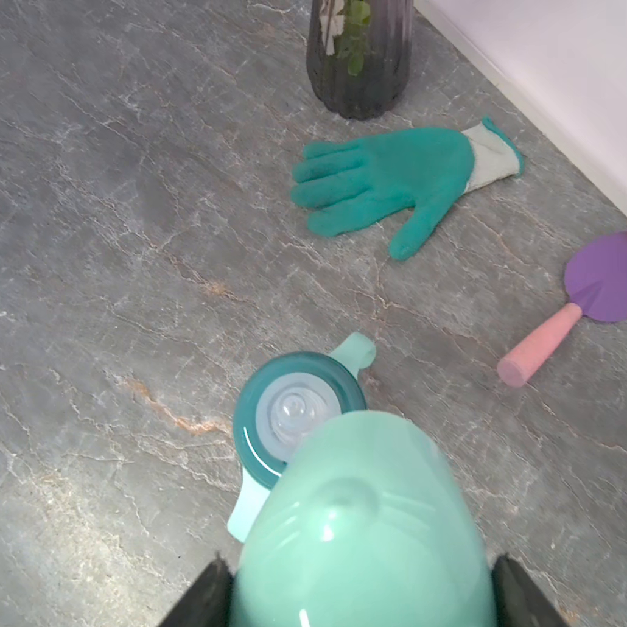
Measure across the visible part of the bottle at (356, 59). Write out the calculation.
Real size ≈ 9.7 cm
Opposite edges: (306, 59), (409, 59)
Apparent size = 409 - 306 = 103 px
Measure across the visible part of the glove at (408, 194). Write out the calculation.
Real size ≈ 12.1 cm
Opposite edges: (399, 130), (417, 250)
Apparent size = √((417 - 399)² + (250 - 130)²) = 121 px
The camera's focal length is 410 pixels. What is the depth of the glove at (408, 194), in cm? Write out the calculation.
Depth = focal length · real size / apparent size = 410 · 12.1 / 121 = 41.0 cm
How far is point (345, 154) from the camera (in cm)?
38.1
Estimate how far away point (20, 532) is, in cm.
30.3
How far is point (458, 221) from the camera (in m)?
0.398
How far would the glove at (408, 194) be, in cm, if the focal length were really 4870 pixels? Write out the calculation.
Depth = focal length · real size / apparent size = 4870 · 12.1 / 121 = 487.0 cm
